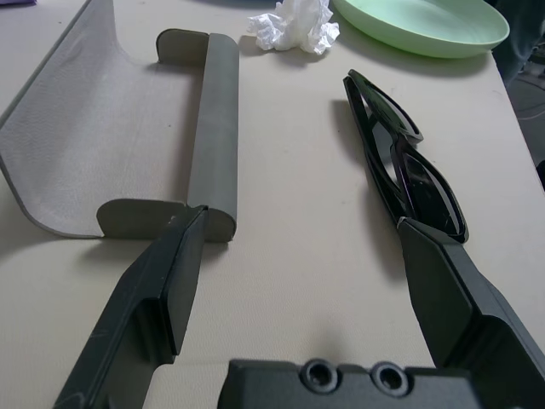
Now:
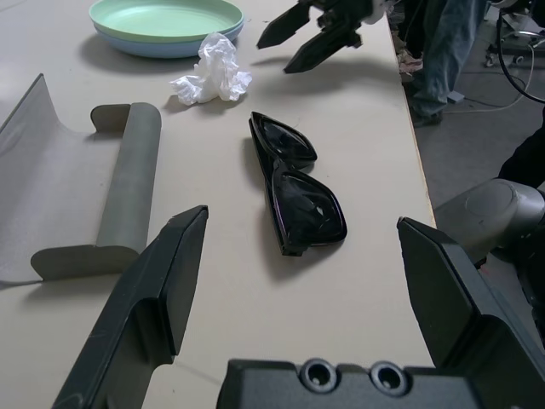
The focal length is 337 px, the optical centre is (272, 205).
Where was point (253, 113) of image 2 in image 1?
[352, 71]
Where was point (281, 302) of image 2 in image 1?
[397, 307]
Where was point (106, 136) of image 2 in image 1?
[171, 69]
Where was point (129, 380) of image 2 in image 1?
on the gripper
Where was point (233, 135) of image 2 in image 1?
[320, 94]
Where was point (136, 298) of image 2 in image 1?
on the gripper
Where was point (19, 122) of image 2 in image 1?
[84, 28]
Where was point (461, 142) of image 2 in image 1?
hidden
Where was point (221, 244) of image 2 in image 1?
[319, 223]
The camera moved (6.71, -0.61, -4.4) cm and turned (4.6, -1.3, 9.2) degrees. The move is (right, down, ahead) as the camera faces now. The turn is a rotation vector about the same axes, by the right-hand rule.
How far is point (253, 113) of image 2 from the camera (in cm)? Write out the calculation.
Same point in image 1: (352, 71)
Lens distortion: small
Without the rotation = (352, 71) rotated by (-4.6, 1.3, -9.2) degrees = (338, 90)
Parallax in x = 338 - 253 = 85 px
Pixels from centre = 338 - 272 = 66 px
Depth = (focal length * move right - pixels from centre * move ahead) / parallax = (337 * 6.71 - 66 * (-4.4)) / 85 = (2261.27 - (-290.4)) / 85 = 2551.67 / 85 = 30.0 cm
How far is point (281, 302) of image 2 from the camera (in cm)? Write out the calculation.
Same point in image 1: (397, 307)
Lens distortion: small
Without the rotation = (397, 307) rotated by (-4.6, 1.3, -9.2) degrees = (427, 315)
Parallax in x = 427 - 281 = 146 px
Pixels from centre = 427 - 272 = 155 px
Depth = (focal length * move right - pixels from centre * move ahead) / parallax = (337 * 6.71 - 155 * (-4.4)) / 146 = (2261.27 - (-682)) / 146 = 2943.27 / 146 = 20.2 cm
